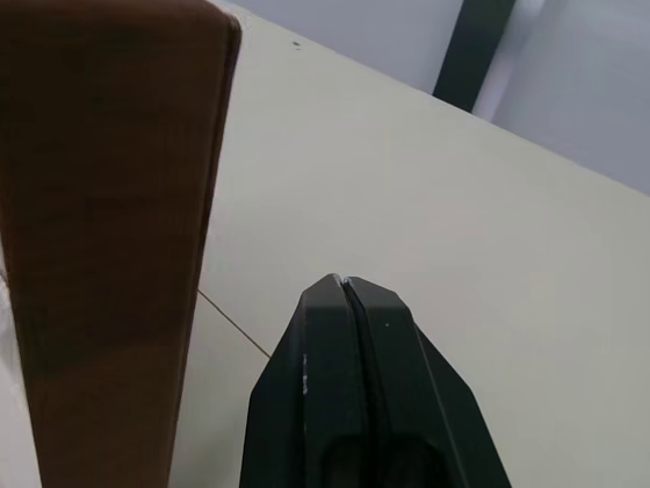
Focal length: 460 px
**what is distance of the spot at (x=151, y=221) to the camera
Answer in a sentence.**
By my estimate, the spot at (x=151, y=221) is 0.069 m from the camera.

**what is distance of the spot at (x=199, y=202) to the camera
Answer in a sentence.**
By my estimate, the spot at (x=199, y=202) is 0.077 m from the camera.

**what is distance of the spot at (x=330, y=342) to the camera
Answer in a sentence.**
By my estimate, the spot at (x=330, y=342) is 0.068 m from the camera.

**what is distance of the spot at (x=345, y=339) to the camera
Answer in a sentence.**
By my estimate, the spot at (x=345, y=339) is 0.069 m from the camera.

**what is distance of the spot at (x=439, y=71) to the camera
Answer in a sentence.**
By my estimate, the spot at (x=439, y=71) is 0.669 m from the camera.

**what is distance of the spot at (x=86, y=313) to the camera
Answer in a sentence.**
By my estimate, the spot at (x=86, y=313) is 0.072 m from the camera.

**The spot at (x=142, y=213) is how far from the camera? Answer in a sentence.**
The spot at (x=142, y=213) lies at roughly 0.068 m from the camera.

